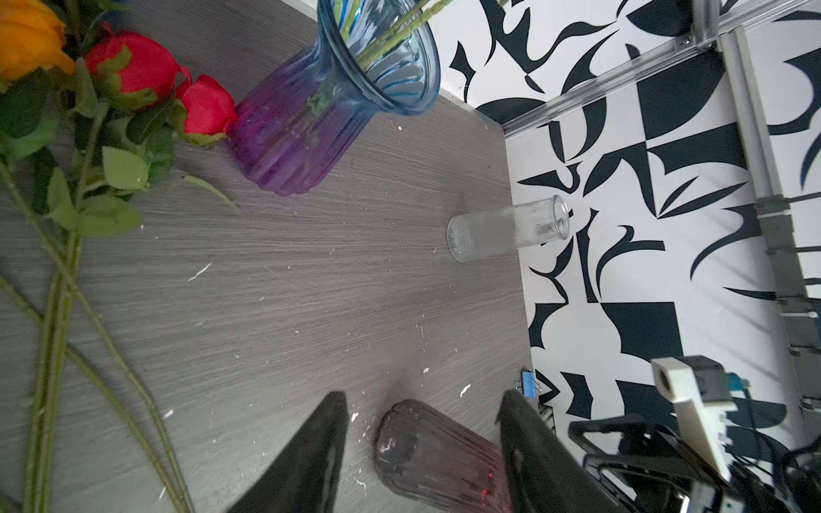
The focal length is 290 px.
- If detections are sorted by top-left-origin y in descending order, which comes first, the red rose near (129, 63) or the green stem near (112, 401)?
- The green stem
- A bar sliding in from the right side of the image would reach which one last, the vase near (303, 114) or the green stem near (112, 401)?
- The green stem
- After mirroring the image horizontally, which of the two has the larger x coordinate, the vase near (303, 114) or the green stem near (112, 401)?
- The green stem
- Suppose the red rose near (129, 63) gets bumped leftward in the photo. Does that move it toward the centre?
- No
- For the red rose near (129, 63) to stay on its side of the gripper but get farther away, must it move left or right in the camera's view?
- Left
